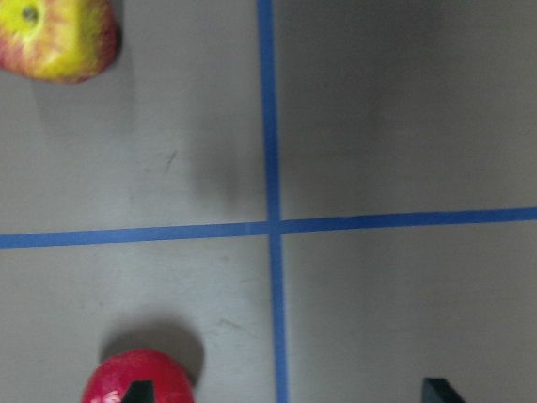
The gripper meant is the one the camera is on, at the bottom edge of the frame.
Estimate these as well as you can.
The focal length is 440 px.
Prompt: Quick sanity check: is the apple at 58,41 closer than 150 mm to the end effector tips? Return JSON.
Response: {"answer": false}

